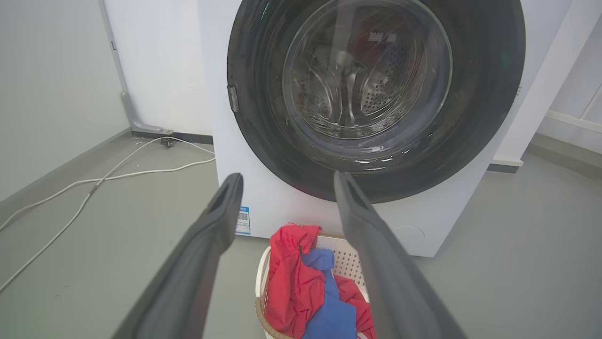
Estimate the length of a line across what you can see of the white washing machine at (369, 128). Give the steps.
Actual span ≈ 60.5 cm
Edges: (212, 128), (507, 128)
Apparent span = 507 − 212 = 295 px
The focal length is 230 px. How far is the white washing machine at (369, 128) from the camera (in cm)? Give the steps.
Distance from the camera = focal length × actual span / apparent span = 230 × 60.5 / 295 = 47.2 cm
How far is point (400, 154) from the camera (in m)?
0.476
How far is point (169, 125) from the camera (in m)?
1.185
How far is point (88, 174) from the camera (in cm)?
94.1
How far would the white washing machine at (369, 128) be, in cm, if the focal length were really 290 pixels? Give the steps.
Distance from the camera = focal length × actual span / apparent span = 290 × 60.5 / 295 = 59.5 cm
